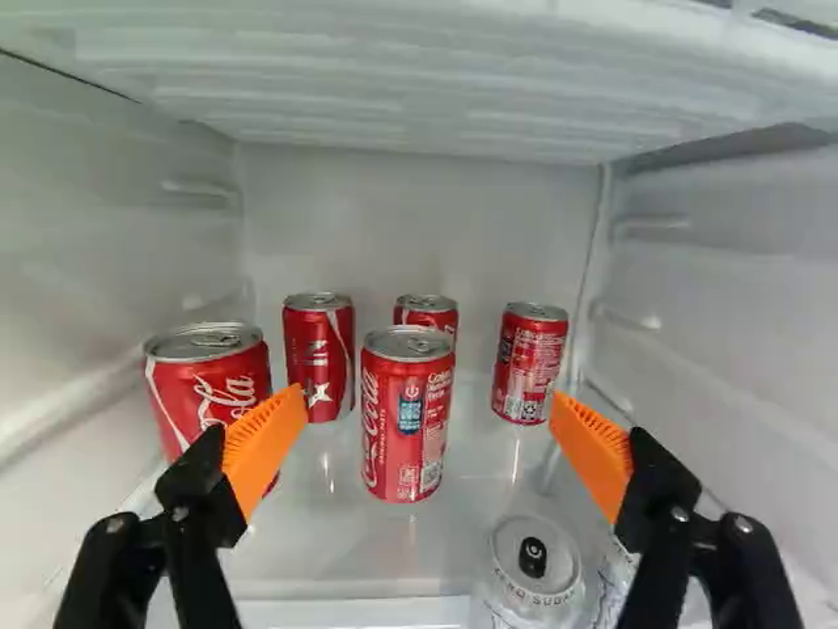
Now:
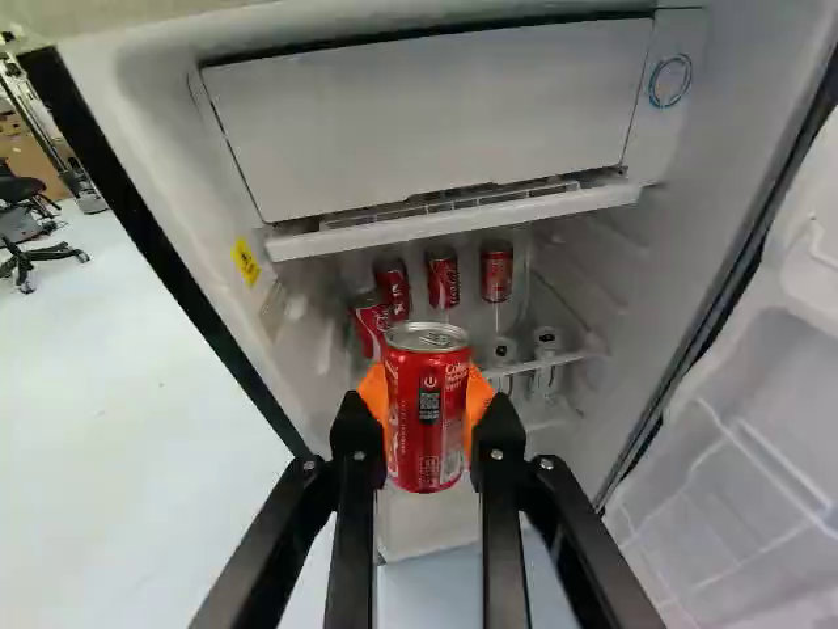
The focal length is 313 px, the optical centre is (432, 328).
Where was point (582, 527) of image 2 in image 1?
on the gripper
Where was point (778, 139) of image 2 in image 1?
out of view
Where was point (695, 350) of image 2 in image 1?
out of view
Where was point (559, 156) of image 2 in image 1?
out of view
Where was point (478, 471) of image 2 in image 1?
on the gripper
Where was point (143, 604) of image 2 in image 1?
out of view
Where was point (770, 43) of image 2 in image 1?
out of view
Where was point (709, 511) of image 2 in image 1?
out of view
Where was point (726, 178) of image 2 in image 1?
out of view
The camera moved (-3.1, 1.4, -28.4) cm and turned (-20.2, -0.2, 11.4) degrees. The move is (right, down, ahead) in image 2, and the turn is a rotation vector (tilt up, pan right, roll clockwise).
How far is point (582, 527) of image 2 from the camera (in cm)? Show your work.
Match in image 1: it moves with the camera, so can't triangulate
Depth ≈ 9.9 cm
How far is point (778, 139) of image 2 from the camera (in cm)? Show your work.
Match in image 1: out of view, so can't triangulate
Depth ≈ 21.2 cm
